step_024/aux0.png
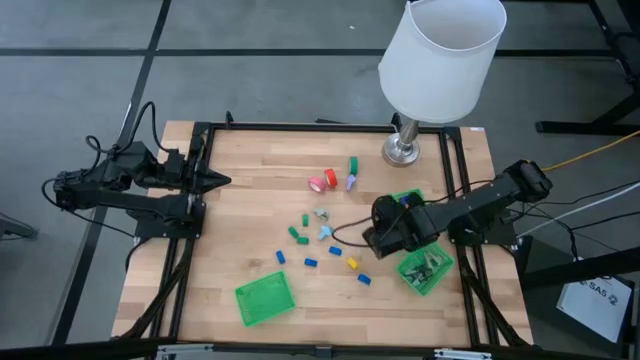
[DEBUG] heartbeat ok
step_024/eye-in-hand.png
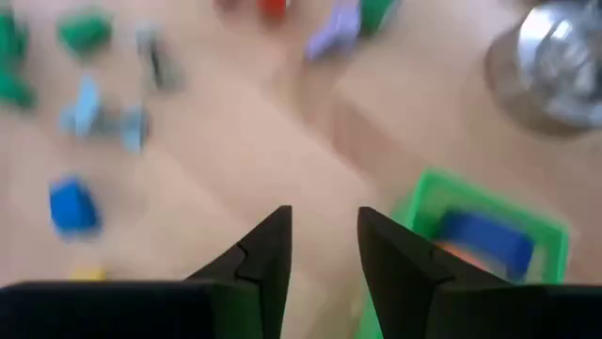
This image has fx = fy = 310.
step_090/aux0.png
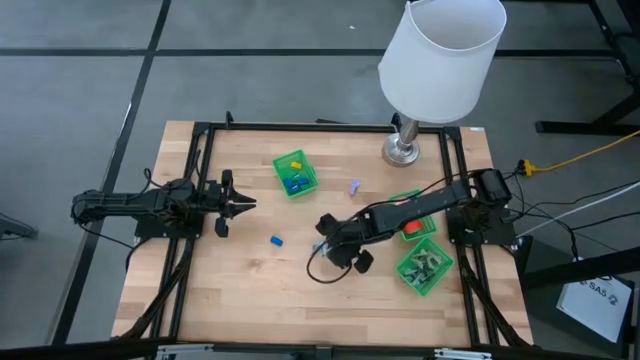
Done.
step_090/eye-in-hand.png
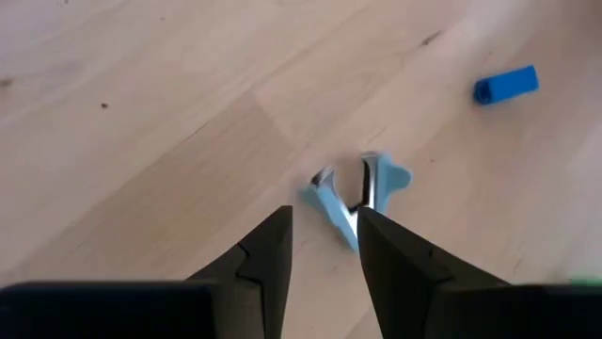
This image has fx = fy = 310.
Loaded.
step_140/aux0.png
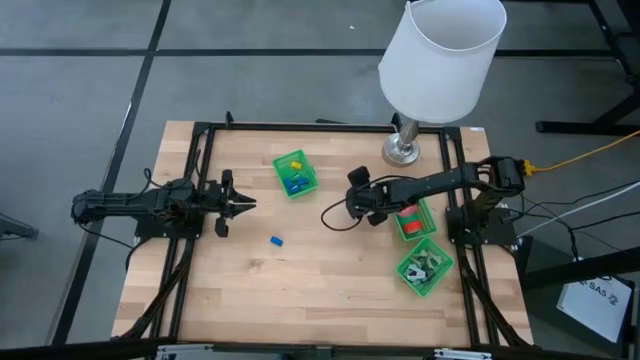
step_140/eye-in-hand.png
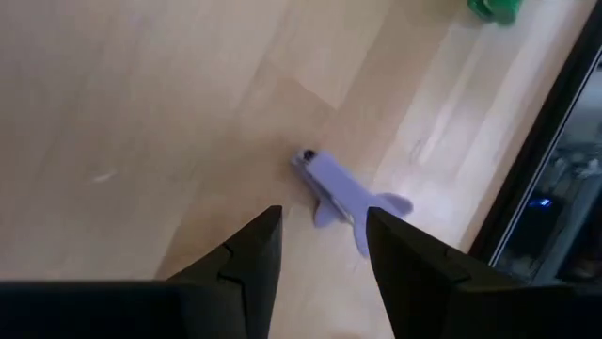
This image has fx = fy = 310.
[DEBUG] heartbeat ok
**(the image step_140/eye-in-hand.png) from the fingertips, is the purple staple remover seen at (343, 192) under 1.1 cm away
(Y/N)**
N

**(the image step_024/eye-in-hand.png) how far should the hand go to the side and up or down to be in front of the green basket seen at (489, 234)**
Right 11.4 cm, down 5.4 cm

